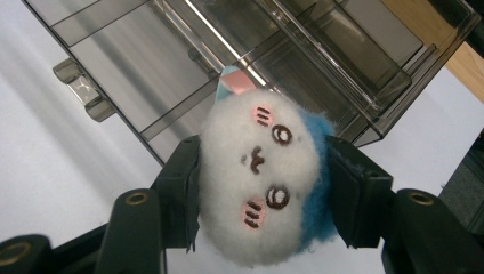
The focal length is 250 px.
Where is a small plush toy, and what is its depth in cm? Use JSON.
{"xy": [264, 178], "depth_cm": 6.6}
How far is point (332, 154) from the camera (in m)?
0.08
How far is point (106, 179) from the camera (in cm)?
18.4
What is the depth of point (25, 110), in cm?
18.5
